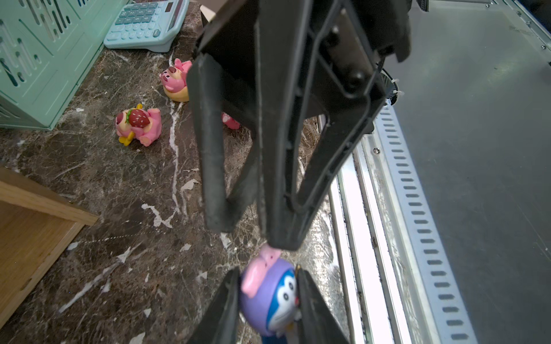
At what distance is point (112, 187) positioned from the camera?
24.2 cm

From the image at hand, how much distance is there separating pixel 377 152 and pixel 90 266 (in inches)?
14.98

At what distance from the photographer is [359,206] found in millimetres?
253

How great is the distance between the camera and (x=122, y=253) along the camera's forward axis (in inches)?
8.37

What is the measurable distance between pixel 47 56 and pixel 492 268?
0.61m

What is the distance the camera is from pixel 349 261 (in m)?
0.23

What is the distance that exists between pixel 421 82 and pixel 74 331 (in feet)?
1.90

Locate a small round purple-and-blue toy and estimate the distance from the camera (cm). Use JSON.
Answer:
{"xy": [267, 301], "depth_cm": 7.6}

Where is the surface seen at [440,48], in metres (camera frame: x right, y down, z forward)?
(0.356, -0.239, 0.400)

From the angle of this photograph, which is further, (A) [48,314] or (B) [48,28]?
(B) [48,28]

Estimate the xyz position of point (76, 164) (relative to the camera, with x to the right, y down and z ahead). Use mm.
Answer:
(-252, -9, 252)

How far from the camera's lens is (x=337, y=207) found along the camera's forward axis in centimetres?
25.1

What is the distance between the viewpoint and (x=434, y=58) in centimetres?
38.6

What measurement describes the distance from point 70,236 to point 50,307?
6.4 cm

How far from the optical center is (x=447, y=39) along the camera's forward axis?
0.41m

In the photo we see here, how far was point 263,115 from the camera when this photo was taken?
0.06 metres

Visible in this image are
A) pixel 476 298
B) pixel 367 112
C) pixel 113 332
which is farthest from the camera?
pixel 476 298

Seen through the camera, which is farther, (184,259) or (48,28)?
(48,28)
